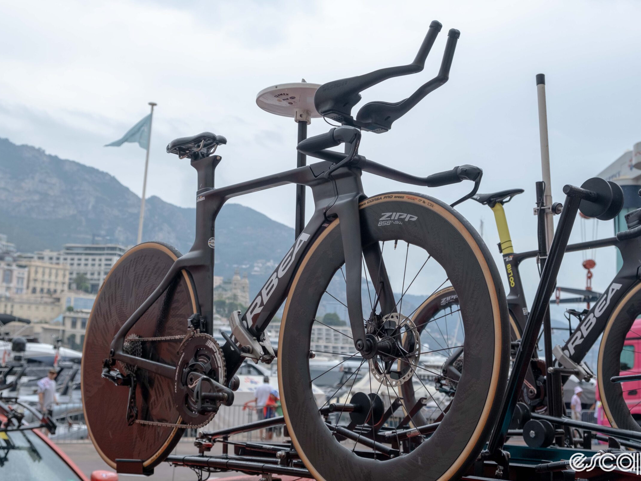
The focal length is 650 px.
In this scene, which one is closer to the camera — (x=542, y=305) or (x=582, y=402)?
(x=542, y=305)

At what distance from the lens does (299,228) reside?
3.08m

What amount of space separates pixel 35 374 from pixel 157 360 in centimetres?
3303

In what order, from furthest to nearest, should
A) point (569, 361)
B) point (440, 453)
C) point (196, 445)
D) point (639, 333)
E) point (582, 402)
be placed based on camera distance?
point (582, 402)
point (639, 333)
point (569, 361)
point (196, 445)
point (440, 453)

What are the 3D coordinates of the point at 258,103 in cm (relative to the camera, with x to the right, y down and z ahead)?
(-30, -66, 315)

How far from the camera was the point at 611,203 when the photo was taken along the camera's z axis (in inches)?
85.0

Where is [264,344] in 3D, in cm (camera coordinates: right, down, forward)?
(-22, 41, 260)

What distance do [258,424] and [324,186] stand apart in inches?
46.1

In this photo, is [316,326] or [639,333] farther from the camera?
[639,333]

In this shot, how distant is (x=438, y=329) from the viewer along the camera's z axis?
11.9ft

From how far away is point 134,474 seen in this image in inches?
120

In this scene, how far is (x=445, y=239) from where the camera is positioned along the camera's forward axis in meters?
1.92

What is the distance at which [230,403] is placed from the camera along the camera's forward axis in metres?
2.58

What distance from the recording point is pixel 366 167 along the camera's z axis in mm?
2405

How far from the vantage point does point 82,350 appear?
3.48 metres

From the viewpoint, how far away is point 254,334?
8.58 ft

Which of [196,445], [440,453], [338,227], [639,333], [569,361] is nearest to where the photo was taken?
[440,453]

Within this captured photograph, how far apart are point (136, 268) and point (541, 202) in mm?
2234

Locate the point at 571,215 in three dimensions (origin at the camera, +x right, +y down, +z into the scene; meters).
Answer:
(0.78, -0.08, 2.04)

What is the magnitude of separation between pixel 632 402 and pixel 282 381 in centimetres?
876

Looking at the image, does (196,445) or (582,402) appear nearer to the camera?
(196,445)

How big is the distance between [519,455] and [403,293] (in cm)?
106

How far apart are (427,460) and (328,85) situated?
1324 millimetres
